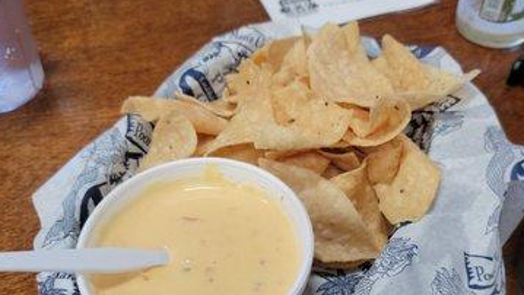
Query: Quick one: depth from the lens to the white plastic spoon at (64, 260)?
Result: 0.397 m
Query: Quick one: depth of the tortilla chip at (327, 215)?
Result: 0.449 m
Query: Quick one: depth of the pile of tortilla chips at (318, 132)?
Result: 0.476 m
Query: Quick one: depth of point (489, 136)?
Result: 0.480 m
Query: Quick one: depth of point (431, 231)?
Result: 0.443 m
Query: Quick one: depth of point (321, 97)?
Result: 0.489 m
